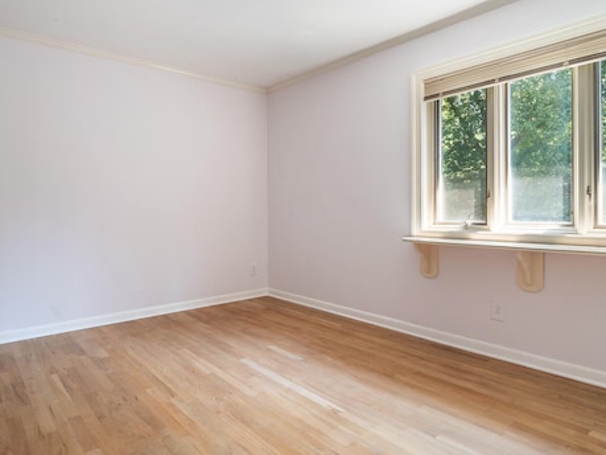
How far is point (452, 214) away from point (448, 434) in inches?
68.9

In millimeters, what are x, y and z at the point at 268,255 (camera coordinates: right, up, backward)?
(-418, -340, -4947)

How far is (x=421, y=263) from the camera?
3.27m

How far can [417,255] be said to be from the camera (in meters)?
3.32

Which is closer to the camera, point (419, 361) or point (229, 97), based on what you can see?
point (419, 361)

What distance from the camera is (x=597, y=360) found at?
2.42m

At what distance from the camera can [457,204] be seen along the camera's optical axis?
3189 mm

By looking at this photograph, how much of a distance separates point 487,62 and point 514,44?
201 millimetres

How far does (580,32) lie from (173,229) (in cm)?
372

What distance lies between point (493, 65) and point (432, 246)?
1.40m

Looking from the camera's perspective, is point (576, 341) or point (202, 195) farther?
point (202, 195)

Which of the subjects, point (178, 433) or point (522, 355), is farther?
point (522, 355)

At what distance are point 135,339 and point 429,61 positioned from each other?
328 cm

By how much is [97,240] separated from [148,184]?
2.30 ft

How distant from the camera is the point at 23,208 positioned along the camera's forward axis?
11.0ft

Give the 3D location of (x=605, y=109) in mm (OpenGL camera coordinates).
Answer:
(1852, 726, -2409)

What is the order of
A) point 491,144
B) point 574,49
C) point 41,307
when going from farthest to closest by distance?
point 41,307 > point 491,144 > point 574,49

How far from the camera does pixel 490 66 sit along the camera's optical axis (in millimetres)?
2811

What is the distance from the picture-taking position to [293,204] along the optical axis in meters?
4.54

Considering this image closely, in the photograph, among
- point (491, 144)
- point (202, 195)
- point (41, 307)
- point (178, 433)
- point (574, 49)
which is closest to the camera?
point (178, 433)

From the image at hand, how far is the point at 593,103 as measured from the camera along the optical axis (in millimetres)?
2435

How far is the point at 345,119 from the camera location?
153 inches

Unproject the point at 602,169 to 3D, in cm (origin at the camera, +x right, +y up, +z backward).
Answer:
(185, 36, -244)
